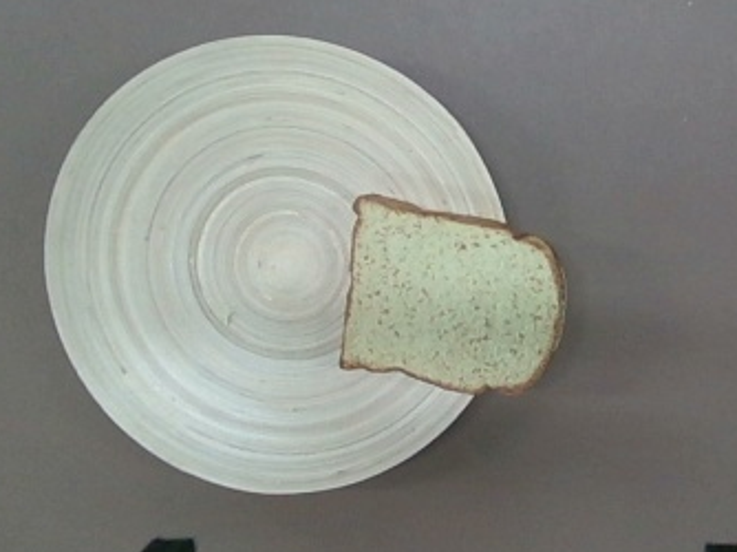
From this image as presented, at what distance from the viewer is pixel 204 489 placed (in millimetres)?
646

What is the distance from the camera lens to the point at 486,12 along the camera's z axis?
21.69 inches

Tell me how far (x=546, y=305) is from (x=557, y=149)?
0.377 ft

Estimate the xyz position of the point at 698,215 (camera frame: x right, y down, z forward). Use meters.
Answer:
(0.223, -0.041, 0.552)

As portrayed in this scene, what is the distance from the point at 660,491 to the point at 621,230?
19.0cm

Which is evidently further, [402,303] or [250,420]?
[250,420]

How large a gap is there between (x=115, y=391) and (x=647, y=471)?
0.368 meters

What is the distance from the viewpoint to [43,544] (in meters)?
0.669

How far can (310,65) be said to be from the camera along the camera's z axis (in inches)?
21.53

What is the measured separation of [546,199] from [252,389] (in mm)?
238

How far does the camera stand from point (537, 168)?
56.6 centimetres

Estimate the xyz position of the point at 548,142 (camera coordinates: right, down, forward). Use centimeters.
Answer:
(12.1, -9.0, 56.1)

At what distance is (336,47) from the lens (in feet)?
1.779

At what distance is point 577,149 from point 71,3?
0.348 m

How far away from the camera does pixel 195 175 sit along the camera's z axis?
0.584 metres

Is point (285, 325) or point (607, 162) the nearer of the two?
point (607, 162)

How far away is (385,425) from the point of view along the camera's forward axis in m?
0.582

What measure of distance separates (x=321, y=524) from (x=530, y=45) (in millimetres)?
369

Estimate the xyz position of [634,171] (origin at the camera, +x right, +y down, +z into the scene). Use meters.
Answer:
(0.178, -0.070, 0.554)

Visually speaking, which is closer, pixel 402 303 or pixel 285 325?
pixel 402 303

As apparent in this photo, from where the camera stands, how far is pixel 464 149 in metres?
0.538
